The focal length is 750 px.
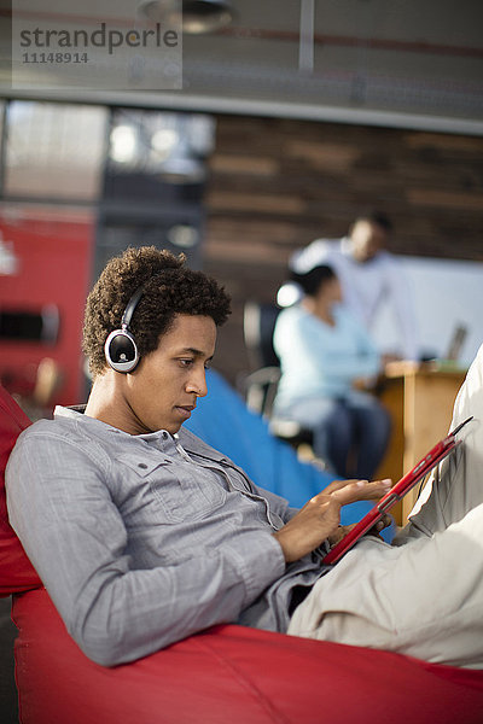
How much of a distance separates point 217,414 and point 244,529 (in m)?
1.18

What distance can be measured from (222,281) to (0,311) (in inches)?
159

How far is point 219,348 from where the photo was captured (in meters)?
6.23

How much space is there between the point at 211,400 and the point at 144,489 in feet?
4.04

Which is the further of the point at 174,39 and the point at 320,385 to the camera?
the point at 174,39

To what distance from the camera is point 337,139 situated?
662 centimetres

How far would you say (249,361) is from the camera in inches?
246

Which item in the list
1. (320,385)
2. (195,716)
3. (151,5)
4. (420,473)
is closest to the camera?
(195,716)

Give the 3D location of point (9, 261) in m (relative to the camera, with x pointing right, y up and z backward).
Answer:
(-3.76, 1.63, -12.08)

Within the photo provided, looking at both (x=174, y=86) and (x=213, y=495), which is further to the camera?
(x=174, y=86)

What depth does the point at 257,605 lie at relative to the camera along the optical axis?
1157mm

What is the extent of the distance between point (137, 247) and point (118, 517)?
0.59 meters

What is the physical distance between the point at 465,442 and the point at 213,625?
0.53 metres

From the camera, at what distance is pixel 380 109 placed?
255 inches

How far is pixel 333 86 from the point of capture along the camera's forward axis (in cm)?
624

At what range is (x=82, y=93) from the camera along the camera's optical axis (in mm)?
6312

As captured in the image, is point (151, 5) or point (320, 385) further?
point (151, 5)

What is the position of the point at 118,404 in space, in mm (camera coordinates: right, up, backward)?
(-222, -78, -1350)

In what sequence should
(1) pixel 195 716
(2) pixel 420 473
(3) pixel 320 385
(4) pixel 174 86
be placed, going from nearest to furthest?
1. (1) pixel 195 716
2. (2) pixel 420 473
3. (3) pixel 320 385
4. (4) pixel 174 86

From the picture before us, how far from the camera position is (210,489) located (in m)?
1.25

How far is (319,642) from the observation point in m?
1.05

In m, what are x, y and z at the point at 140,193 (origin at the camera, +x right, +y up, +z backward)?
(-0.95, 1.58, -7.01)

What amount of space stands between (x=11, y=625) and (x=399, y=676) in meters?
1.50
